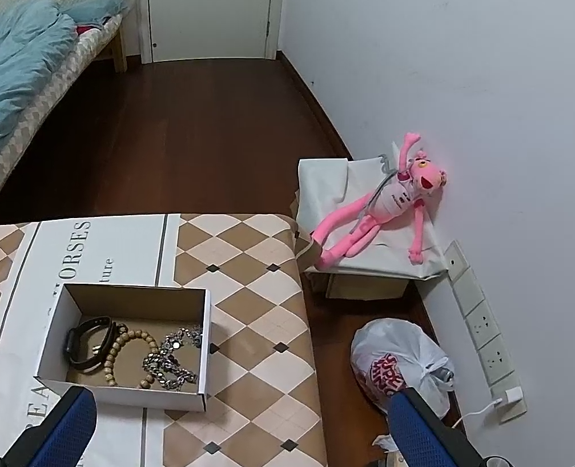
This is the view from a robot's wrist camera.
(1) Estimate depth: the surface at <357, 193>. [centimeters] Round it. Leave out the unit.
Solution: 103
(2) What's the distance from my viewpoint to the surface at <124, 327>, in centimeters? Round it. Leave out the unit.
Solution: 39
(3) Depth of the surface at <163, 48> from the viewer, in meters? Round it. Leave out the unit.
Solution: 2.07
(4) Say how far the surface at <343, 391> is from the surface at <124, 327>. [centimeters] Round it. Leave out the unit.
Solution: 61
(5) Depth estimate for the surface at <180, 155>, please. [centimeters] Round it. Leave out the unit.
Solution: 139
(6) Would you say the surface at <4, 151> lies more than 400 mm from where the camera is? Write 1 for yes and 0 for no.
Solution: 1
